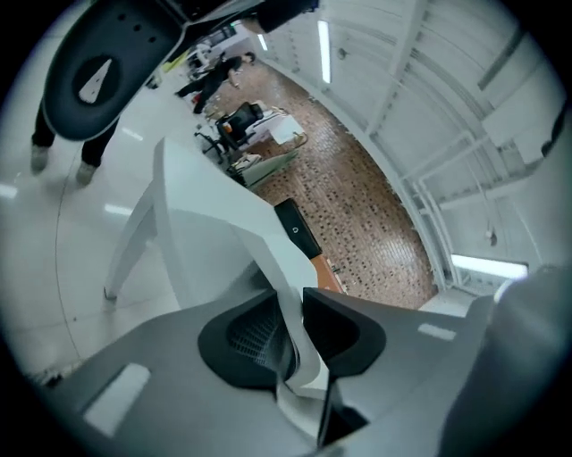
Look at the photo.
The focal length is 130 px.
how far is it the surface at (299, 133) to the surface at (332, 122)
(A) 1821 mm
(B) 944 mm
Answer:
(B) 944 mm
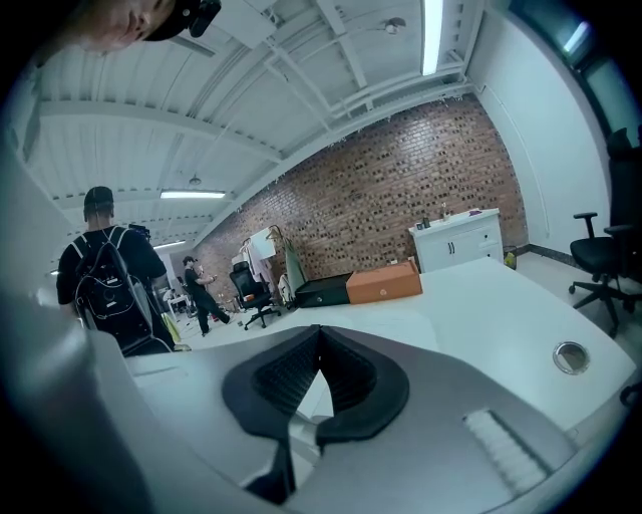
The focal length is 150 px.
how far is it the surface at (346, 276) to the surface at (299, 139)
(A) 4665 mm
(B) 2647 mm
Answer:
(B) 2647 mm
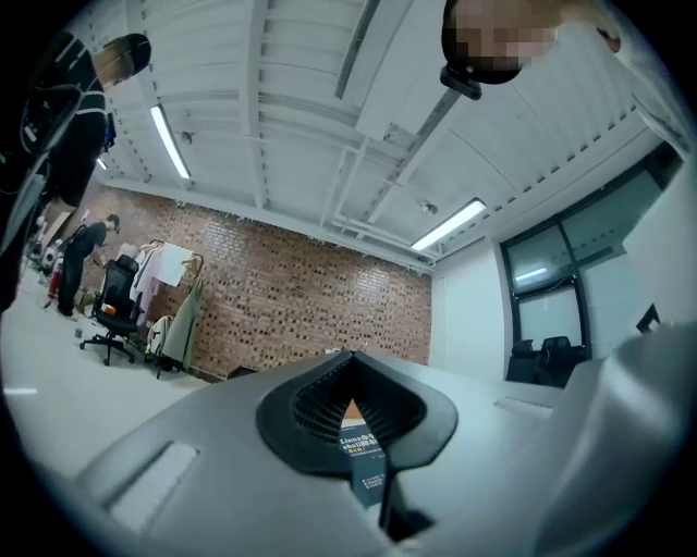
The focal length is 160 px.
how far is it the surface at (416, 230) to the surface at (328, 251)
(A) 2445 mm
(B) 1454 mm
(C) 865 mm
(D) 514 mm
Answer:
(B) 1454 mm
